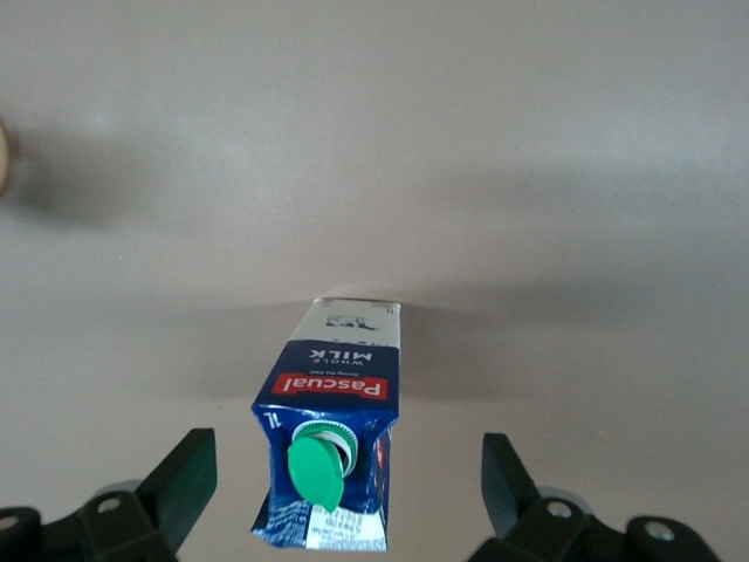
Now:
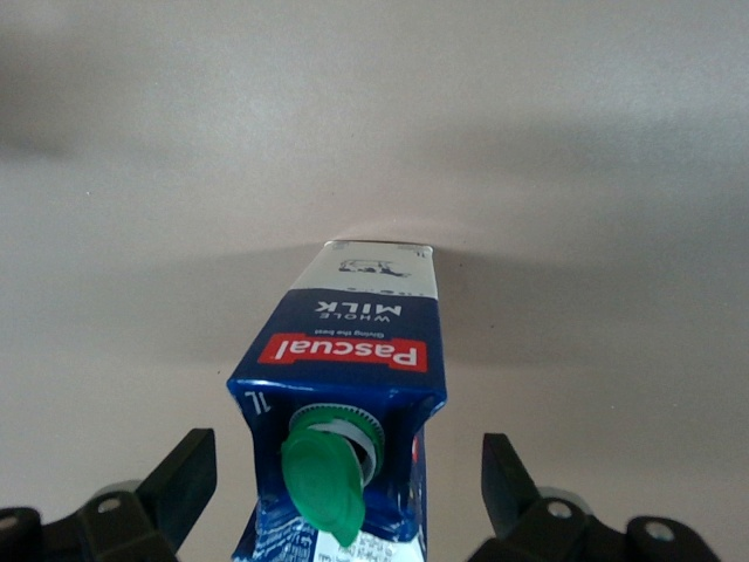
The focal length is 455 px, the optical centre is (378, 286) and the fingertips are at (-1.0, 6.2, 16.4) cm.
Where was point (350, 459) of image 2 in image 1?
[335, 457]
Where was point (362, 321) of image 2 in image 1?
[343, 364]
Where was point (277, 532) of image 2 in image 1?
[283, 511]
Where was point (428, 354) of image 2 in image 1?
[388, 387]
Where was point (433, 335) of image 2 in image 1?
[393, 374]
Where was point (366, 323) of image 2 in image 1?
[346, 366]
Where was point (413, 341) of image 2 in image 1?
[378, 378]
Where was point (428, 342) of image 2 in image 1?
[389, 379]
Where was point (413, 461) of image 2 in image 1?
[379, 462]
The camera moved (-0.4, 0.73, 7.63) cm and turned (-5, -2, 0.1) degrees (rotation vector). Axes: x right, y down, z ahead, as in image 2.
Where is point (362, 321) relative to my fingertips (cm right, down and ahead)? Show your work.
In image 1: (343, 364)
Lens distortion: small
Without the rotation = (343, 364) rotated by (5, 2, -0.1) degrees = (359, 324)
Parallax in x = 359 - 362 = -3 px, too small to triangulate
Depth ≈ 18.2 cm
Right of the camera = (x - centre x) × depth / focal length = (362 - 378) × 18.2 / 455 = -0.6 cm
Down from the camera = (y - centre y) × depth / focal length = (321 - 286) × 18.2 / 455 = 1.4 cm
Offset = (right, down, depth) - fingertips = (-0.6, 1.4, 18.2) - (-1.0, 6.2, 16.4) = (0.4, -4.8, 1.8) cm
Between the fingers? no
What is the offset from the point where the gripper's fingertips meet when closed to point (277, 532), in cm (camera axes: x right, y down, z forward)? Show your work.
In image 1: (283, 511)
Lens distortion: small
Without the rotation = (283, 511) rotated by (5, 2, -0.1) degrees = (303, 462)
Parallax in y = 462 - 532 = -70 px
Pixels from centre = 462 - 286 = 176 px
Depth = (focal length × move down - pixels from centre × move ahead) / parallax = (455 × 0.73 - 176 × 7.63) / (-70) = (332.15 - 1342.88) / (-70) = -1010.73 / (-70) = 14.4 cm
Right of the camera = (x - centre x) × depth / focal length = (277 - 378) × 14.4 / 455 = -3.2 cm
Down from the camera = (y - centre y) × depth / focal length = (532 - 286) × 14.4 / 455 = 7.8 cm
Offset = (right, down, depth) - fingertips = (-3.2, 7.8, 14.4) - (-1.0, 6.2, 16.4) = (-2.2, 1.6, -2.0) cm
Between the fingers? maybe
